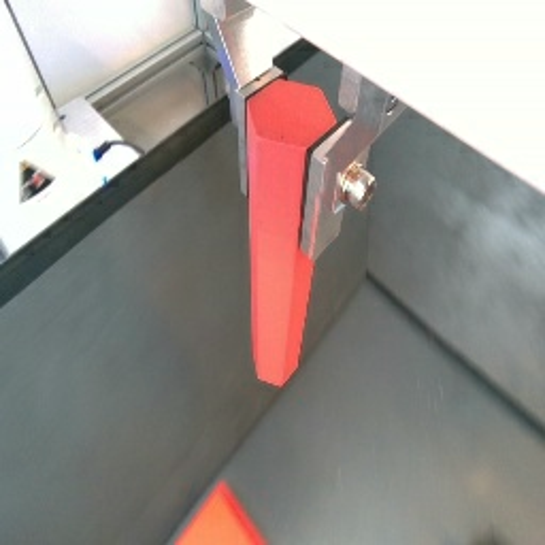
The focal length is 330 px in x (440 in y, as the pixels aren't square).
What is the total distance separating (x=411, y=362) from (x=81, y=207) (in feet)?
1.224

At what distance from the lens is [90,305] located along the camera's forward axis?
0.873ft

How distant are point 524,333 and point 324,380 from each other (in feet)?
0.706

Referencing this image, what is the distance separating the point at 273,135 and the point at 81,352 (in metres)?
0.223

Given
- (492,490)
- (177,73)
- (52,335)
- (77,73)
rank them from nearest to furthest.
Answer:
1. (52,335)
2. (492,490)
3. (77,73)
4. (177,73)

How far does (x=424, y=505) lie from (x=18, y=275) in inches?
15.55

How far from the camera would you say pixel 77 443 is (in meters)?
0.264

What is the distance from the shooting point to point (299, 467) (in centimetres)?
34.0

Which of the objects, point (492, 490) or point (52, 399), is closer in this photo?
point (52, 399)

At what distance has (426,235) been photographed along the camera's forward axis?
39.9 cm

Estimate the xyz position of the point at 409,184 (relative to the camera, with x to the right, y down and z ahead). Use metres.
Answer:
(0.177, -0.084, 0.408)

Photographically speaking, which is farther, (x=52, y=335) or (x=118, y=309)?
(x=118, y=309)

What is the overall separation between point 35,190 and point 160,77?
468mm

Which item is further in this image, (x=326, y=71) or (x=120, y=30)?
(x=120, y=30)

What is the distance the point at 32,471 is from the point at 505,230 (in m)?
0.471

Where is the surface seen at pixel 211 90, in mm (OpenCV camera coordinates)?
(-148, -377, 905)

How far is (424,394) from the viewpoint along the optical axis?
1.219ft

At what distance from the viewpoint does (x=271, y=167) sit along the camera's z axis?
12.6 centimetres

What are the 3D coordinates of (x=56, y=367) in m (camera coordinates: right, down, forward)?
(-0.162, 0.053, 0.255)

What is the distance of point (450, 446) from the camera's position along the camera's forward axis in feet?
1.138

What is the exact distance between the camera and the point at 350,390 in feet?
1.231

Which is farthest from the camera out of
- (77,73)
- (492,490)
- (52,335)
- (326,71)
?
(77,73)

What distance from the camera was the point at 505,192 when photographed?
0.354 meters
